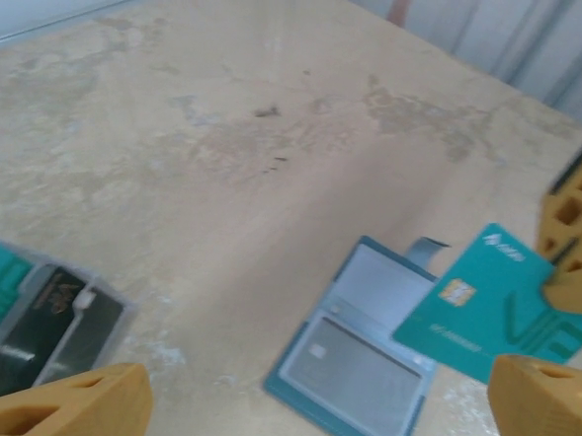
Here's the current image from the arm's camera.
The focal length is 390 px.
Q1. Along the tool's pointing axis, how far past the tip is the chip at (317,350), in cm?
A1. 15cm

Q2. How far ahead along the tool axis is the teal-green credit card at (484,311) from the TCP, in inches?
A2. 2in

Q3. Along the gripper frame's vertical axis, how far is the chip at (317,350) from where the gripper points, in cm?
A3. down: 13cm

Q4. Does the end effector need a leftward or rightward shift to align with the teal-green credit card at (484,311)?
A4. right

